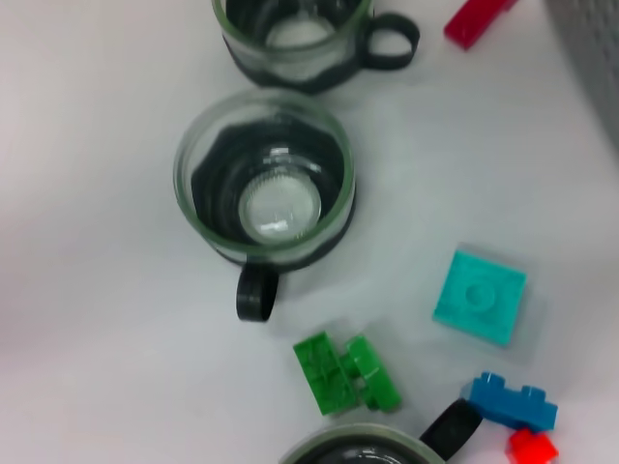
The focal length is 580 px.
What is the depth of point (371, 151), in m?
0.293
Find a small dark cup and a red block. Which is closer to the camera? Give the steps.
Small dark cup: at (300, 52), depth ≈ 26.2 cm
Red block: at (529, 449), depth ≈ 23.7 cm
Depths: 23.7 < 26.2
Closer to the camera: red block
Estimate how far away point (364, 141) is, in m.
0.295
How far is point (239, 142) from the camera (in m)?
0.274
